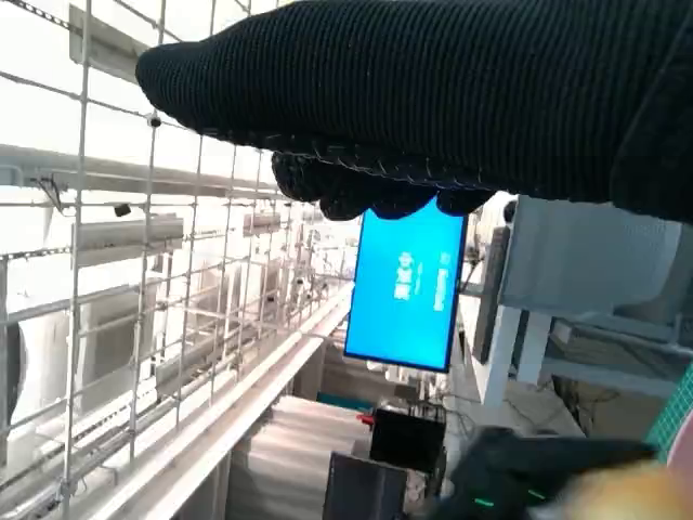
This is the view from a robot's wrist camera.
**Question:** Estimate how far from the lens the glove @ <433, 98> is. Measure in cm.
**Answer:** Roughly 6.0 centimetres.

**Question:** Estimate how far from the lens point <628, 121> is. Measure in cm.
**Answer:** Roughly 5.3 centimetres.

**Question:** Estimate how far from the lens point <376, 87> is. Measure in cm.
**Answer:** Roughly 6.2 centimetres.

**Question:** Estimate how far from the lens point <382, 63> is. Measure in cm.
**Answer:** Roughly 6.1 centimetres.

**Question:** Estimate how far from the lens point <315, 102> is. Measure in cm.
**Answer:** Roughly 6.5 centimetres.

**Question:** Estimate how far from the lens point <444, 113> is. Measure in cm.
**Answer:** Roughly 6.0 centimetres.

